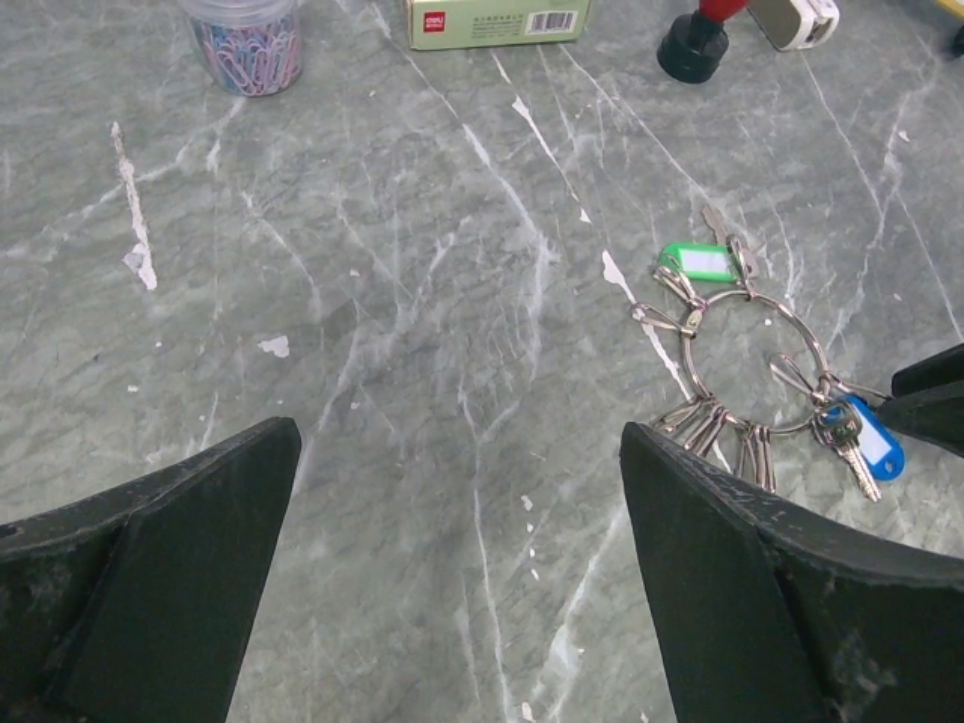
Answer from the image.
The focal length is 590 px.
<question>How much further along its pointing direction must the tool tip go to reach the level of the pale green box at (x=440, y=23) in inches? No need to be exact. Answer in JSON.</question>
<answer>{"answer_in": 12}</answer>
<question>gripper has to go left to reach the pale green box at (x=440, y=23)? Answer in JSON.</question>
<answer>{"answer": true}</answer>
